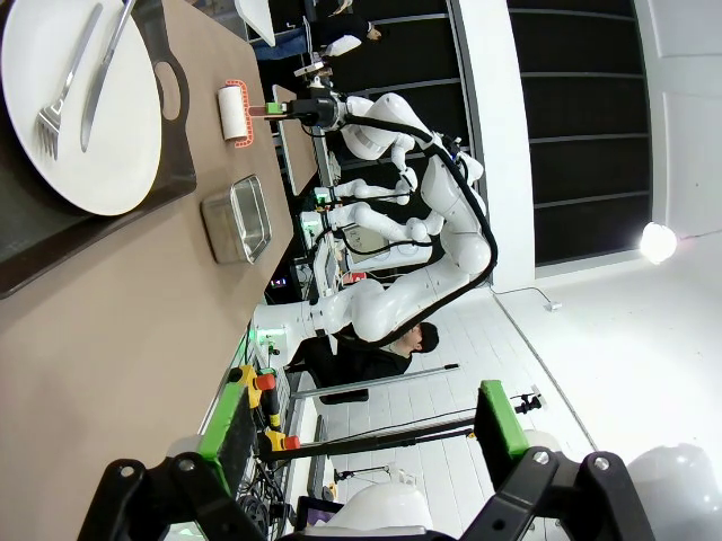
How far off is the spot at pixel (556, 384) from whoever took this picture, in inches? 124.7
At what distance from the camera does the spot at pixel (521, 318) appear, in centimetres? 431.0
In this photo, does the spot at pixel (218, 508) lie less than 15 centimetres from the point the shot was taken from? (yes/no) yes
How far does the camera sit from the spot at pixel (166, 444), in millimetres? 369
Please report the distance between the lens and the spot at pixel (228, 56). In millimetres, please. 803
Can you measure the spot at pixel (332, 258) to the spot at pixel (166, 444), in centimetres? 248.3
